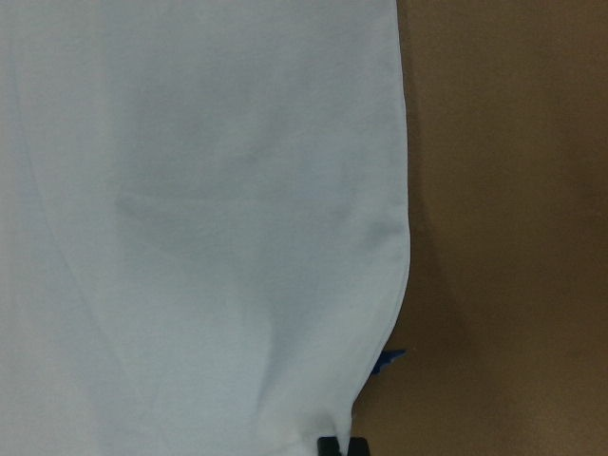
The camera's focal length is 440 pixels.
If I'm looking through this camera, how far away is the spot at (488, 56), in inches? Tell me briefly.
The camera is 7.7 inches from the spot at (488, 56).
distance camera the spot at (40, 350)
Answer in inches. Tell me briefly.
It's roughly 8.9 inches from the lens.
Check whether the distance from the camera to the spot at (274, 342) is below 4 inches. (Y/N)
N
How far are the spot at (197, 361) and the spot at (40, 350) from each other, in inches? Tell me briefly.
Close to 3.3 inches.
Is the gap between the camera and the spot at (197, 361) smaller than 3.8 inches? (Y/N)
N
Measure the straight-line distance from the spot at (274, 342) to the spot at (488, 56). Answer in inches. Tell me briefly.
Somewhere around 6.4 inches.
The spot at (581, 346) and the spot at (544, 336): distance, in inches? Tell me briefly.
About 0.6 inches.
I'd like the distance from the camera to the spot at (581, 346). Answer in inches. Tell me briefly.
Roughly 7.5 inches.
